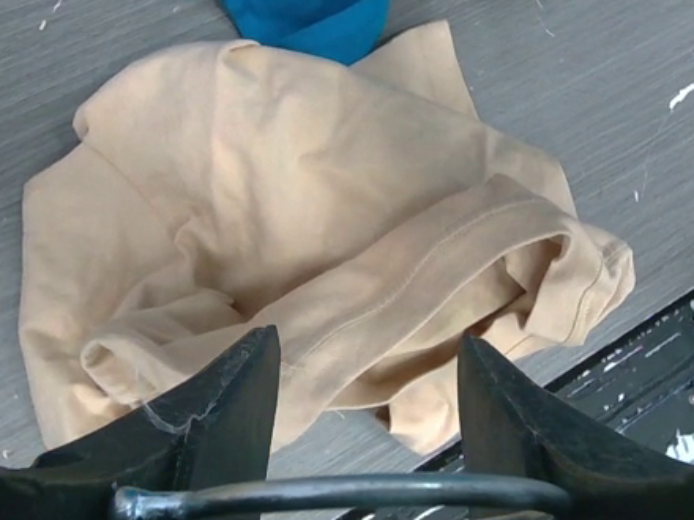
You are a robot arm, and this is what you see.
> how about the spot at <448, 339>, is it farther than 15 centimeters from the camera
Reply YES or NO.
YES
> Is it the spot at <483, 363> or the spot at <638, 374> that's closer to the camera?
spot at <483, 363>
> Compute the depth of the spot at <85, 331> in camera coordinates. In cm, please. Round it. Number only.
36
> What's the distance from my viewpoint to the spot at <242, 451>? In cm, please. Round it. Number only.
11
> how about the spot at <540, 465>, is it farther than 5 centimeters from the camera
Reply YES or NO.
YES
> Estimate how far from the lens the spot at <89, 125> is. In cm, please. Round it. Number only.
33
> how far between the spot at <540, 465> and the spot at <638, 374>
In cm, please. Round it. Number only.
47
